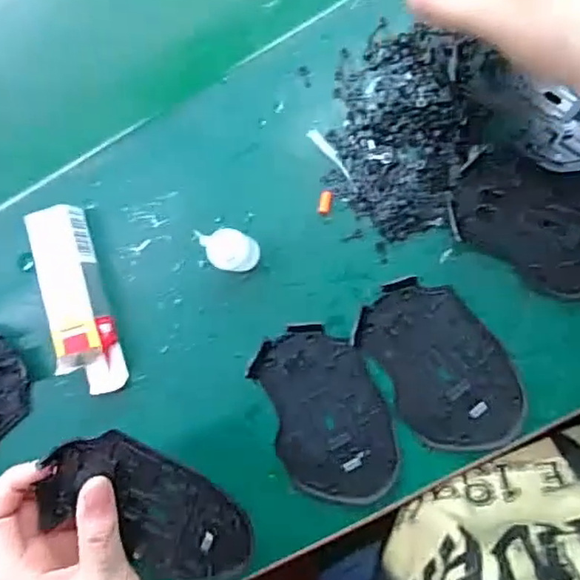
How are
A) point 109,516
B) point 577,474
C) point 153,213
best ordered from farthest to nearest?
point 153,213 > point 577,474 > point 109,516

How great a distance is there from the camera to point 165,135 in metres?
0.405

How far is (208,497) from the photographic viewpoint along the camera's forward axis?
12.14 inches

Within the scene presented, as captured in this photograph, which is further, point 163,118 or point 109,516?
point 163,118

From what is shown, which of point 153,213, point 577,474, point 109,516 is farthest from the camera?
point 153,213

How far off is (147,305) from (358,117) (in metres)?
0.188

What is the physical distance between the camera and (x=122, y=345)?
39.8 centimetres

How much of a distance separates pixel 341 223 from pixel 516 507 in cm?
19.8

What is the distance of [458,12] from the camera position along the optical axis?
26.9cm

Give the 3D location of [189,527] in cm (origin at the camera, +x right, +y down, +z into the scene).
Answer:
(-5.2, 12.2, 31.2)

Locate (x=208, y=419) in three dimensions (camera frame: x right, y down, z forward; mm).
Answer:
(-54, 84, 391)

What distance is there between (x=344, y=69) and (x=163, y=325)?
0.209 m

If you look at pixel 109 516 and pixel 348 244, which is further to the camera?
pixel 348 244

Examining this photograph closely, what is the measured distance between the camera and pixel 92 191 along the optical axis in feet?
1.325

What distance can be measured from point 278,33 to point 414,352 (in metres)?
0.233

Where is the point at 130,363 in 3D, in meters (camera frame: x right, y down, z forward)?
(-0.108, 0.049, 0.399)

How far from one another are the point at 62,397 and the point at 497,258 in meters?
0.303

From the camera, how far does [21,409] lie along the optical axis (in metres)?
0.404

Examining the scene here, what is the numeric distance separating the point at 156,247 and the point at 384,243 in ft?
0.507

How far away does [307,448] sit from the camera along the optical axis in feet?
1.238

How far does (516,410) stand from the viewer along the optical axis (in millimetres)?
360

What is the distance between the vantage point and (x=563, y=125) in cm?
33.9
